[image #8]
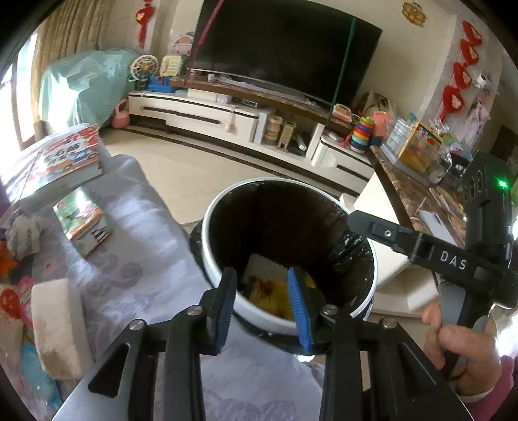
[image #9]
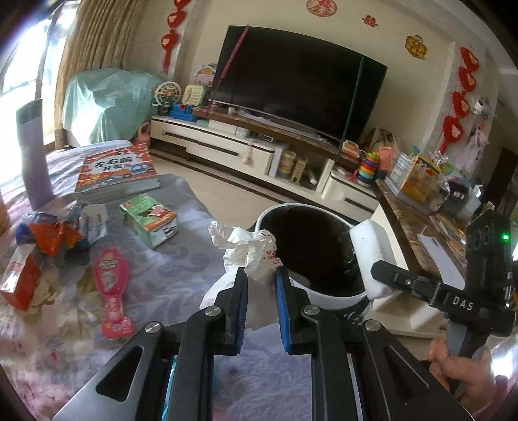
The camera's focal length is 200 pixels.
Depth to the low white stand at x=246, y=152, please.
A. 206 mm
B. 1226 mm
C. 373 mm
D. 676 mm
B

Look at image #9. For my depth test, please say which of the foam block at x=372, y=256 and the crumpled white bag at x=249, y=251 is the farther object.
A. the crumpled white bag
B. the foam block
B

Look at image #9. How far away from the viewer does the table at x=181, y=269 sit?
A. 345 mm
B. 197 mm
B

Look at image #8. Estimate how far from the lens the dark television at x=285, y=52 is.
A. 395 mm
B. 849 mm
B

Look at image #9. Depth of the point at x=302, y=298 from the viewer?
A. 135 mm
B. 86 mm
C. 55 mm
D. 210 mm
B

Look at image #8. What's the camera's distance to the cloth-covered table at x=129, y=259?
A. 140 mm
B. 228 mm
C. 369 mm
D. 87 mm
A

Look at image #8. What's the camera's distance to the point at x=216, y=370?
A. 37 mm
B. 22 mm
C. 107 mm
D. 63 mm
C

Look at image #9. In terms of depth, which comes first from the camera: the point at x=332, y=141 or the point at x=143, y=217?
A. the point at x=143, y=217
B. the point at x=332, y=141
A

